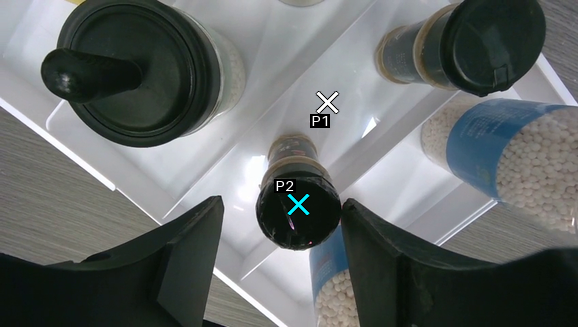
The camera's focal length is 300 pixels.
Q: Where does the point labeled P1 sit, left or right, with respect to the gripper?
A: Right.
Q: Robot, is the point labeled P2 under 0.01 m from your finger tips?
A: No.
